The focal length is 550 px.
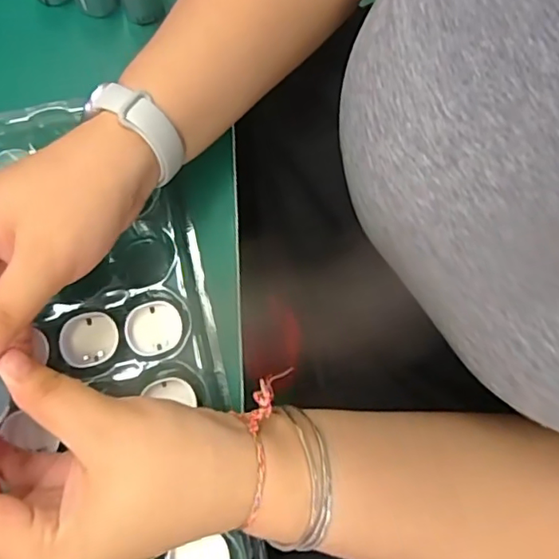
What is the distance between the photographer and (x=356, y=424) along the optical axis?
12.09 inches

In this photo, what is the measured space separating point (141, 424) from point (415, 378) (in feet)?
0.847

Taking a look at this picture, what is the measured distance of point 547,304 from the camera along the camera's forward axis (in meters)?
0.232

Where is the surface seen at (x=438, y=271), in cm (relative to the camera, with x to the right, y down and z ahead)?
(7.3, -0.6, 26.3)

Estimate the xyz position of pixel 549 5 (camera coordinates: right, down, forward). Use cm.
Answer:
(8.9, -9.1, 17.3)

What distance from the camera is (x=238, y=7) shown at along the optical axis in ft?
0.914

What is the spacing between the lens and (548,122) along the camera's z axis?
192 mm

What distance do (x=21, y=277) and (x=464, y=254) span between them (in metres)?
0.190

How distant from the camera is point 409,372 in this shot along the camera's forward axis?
0.446 m

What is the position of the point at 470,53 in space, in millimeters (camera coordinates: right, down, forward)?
(73, -87, 203)

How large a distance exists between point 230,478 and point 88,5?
12.09 inches

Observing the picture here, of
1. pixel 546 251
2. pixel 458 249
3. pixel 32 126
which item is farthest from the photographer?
pixel 32 126

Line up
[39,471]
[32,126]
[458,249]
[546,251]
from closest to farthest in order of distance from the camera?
[546,251] < [458,249] < [39,471] < [32,126]

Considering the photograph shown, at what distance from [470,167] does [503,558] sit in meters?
0.181

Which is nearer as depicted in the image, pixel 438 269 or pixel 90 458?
pixel 90 458

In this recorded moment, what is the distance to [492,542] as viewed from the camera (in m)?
0.282

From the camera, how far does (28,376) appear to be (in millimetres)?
237

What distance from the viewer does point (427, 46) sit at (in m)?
0.219

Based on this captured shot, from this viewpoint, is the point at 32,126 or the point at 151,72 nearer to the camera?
the point at 151,72

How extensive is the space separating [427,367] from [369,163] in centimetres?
23.1

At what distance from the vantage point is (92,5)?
1.131 ft

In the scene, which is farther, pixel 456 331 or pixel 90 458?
pixel 456 331

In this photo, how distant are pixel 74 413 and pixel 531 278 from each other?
0.196m
